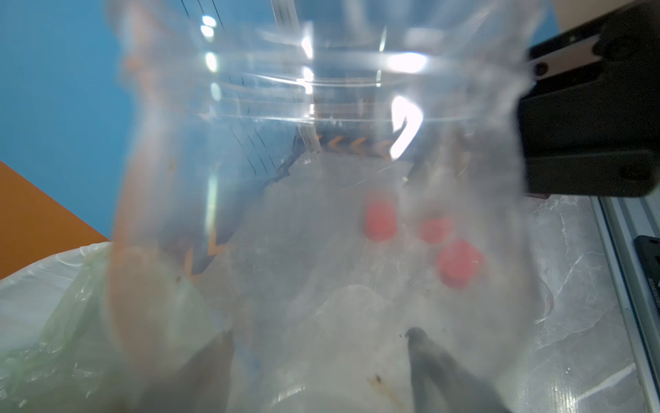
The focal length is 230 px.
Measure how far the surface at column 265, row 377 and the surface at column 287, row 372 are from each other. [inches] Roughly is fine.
About 5 inches apart.
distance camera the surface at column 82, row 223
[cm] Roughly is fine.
35 centimeters.
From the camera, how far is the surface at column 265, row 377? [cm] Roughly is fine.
Maybe 7 centimeters.
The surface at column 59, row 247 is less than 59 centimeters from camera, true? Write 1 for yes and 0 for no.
1
